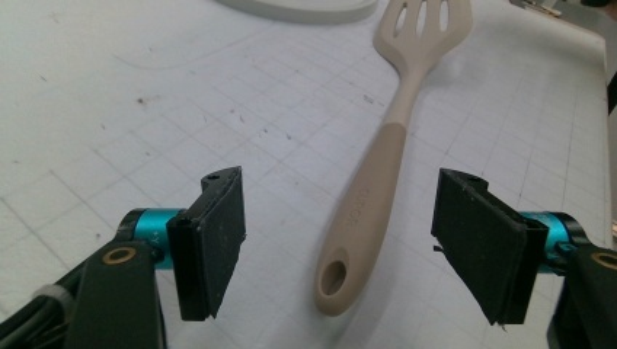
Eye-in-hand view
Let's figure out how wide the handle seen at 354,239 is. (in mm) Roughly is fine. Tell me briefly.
Around 22 millimeters across.
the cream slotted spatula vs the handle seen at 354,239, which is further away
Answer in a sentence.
My answer is the cream slotted spatula.
